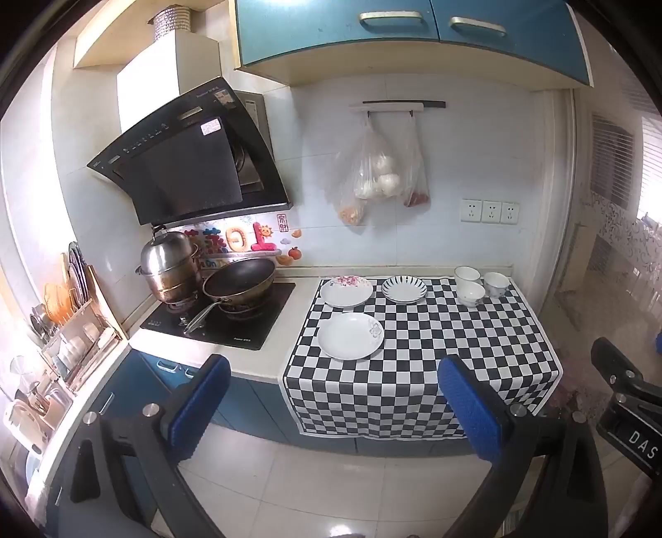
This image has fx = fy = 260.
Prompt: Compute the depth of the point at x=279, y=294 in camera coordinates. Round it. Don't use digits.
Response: one hundred five centimetres

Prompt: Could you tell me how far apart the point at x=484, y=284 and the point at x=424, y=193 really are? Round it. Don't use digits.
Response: forty-two centimetres

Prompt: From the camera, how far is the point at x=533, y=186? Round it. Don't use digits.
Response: seventy-one centimetres

